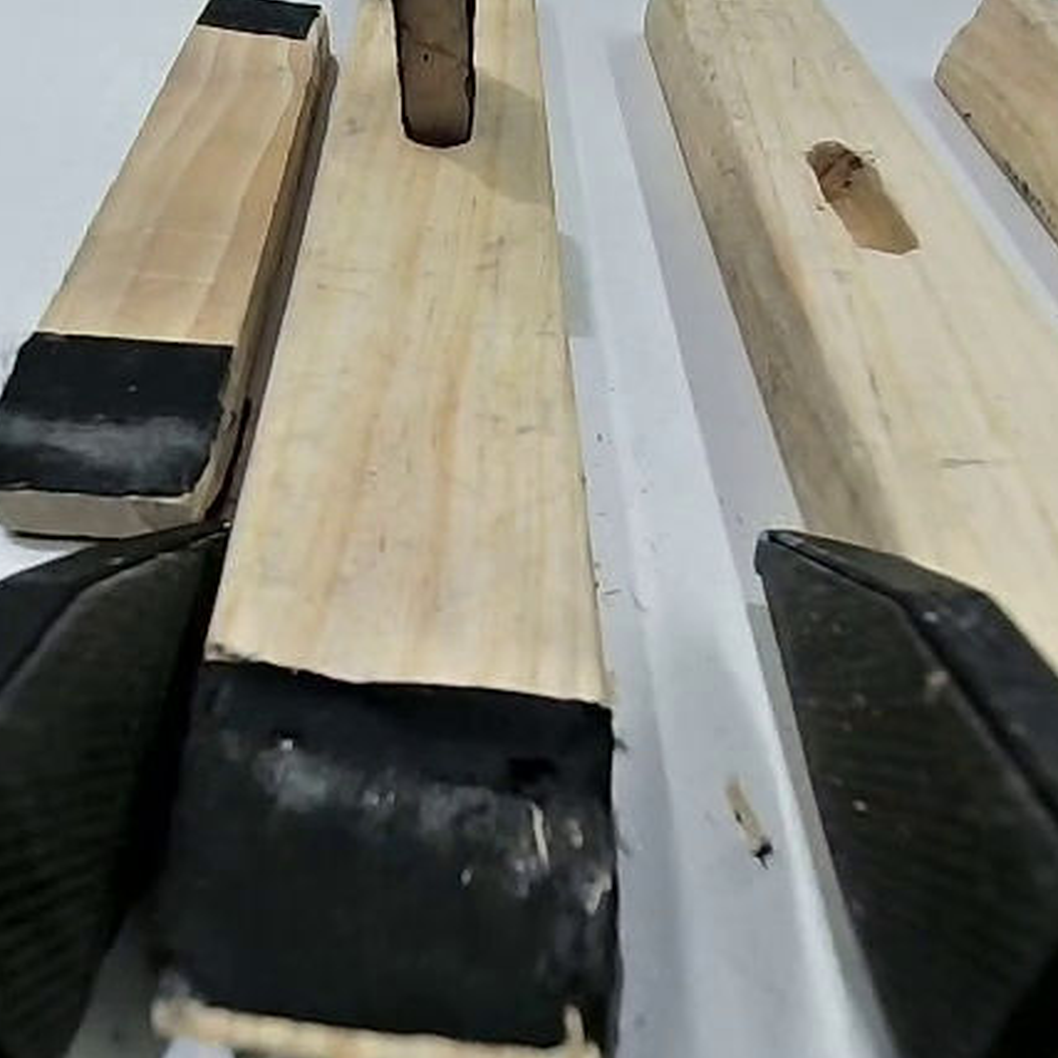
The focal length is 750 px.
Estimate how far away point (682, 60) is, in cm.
17.1
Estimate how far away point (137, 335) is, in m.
0.11
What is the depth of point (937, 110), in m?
0.20
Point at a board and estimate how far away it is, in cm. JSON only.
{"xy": [110, 434], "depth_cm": 9.6}
